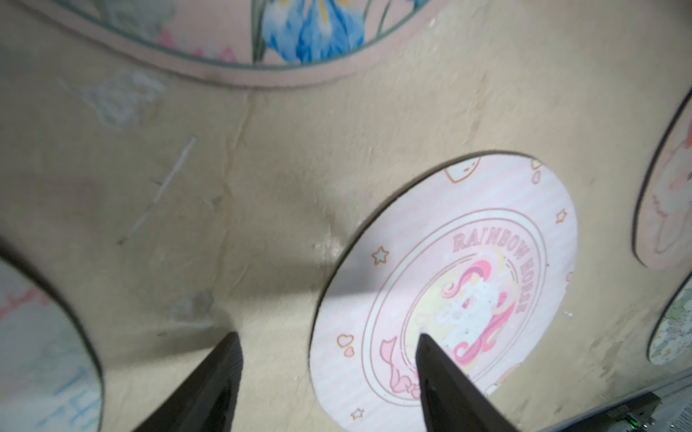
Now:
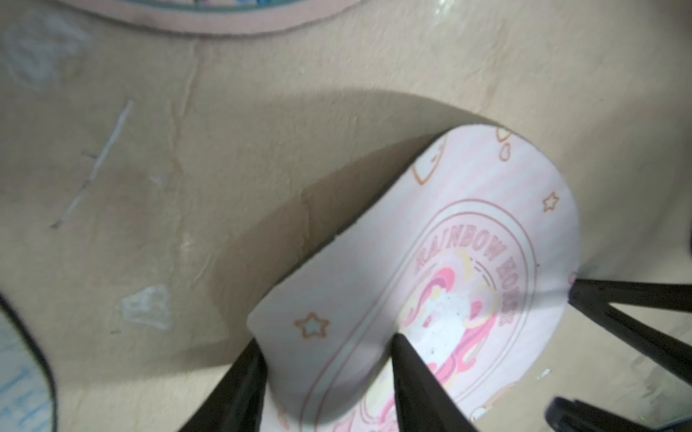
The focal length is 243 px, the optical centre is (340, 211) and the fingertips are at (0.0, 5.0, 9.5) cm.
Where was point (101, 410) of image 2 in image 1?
[142, 406]
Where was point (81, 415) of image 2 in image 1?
[124, 412]
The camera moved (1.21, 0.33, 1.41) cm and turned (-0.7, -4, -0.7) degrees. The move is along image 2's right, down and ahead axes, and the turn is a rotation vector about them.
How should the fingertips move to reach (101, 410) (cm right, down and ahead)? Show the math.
Same point in image 1: (142, 406)
Lens distortion: small
Corrected for the turn = (142, 406) rotated by (0.7, 4, 0.7) degrees = (168, 389)
Shift in x = 168 - 101 = 67 px
Pixels from centre = 168 - 340 = -172 px
Depth = (focal length * move right - pixels from centre * move ahead) / shift = (243 * 1.21 - (-172) * 1.41) / 67 = (294.03 - (-242.52)) / 67 = 536.55 / 67 = 8.0 cm
Right of the camera ≈ -7.9 cm
Down from the camera ≈ 6.2 cm
Offset = (right, down, depth) - fingertips = (-7.9, 6.2, 8.0) - (0.0, 5.0, 9.5) = (-7.9, 1.2, -1.5) cm
Would closing now pinch that exact spot? no
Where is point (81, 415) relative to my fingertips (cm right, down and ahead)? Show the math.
Same point in image 1: (124, 412)
Lens distortion: small
Corrected for the turn = (124, 412) rotated by (0.7, 4, 0.7) degrees = (152, 394)
Shift in x = 152 - 81 = 71 px
Pixels from centre = 152 - 340 = -188 px
Depth = (focal length * move right - pixels from centre * move ahead) / shift = (243 * 1.21 - (-188) * 1.41) / 71 = (294.03 - (-265.08)) / 71 = 559.11 / 71 = 7.9 cm
Right of the camera ≈ -8.4 cm
Down from the camera ≈ 6.2 cm
Offset = (right, down, depth) - fingertips = (-8.4, 6.2, 7.9) - (0.0, 5.0, 9.5) = (-8.4, 1.2, -1.6) cm
Would closing now pinch that exact spot? no
